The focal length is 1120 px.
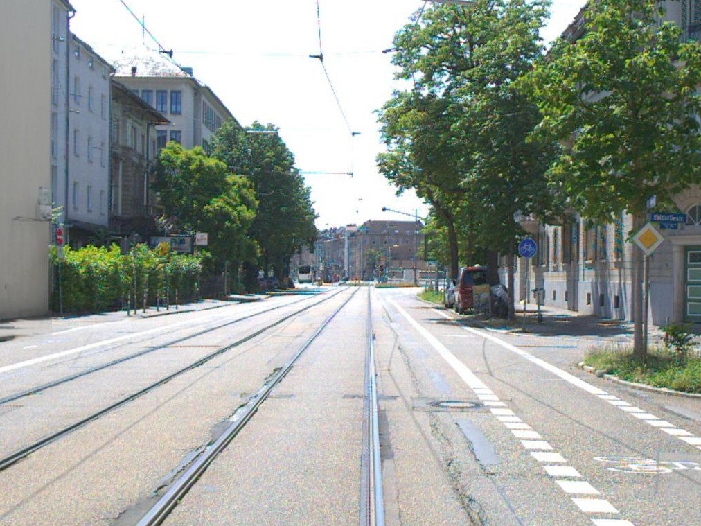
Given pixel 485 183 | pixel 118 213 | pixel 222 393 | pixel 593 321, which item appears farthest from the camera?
pixel 118 213

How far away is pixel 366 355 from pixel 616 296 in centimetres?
2070

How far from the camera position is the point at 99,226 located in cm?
7071

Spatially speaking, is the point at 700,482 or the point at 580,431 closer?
the point at 700,482

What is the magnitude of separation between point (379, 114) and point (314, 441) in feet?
123

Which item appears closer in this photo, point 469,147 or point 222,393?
point 222,393

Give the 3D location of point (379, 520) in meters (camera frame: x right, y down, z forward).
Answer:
(0.19, 1.60, 7.26)

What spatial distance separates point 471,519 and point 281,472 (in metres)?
2.21

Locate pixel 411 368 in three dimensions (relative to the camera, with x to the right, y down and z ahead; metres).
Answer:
(1.05, 1.72, 19.15)

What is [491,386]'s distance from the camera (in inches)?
634

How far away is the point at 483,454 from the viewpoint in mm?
9922

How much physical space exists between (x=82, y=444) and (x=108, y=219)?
6343 centimetres

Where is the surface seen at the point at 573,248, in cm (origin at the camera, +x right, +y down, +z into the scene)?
(999, -62, 4971)

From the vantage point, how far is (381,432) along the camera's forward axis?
11529mm

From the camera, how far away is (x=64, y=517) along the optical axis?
7.33 meters

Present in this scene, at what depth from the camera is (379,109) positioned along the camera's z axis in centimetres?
4714

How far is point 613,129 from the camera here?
20.2 metres

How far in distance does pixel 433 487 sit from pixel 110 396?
7.19 meters

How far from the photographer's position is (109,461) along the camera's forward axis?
953 centimetres

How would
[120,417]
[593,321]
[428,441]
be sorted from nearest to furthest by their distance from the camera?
[428,441], [120,417], [593,321]

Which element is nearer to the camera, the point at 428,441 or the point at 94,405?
the point at 428,441

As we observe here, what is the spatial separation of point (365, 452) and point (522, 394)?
18.2ft

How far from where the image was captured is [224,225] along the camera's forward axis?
77.1 metres
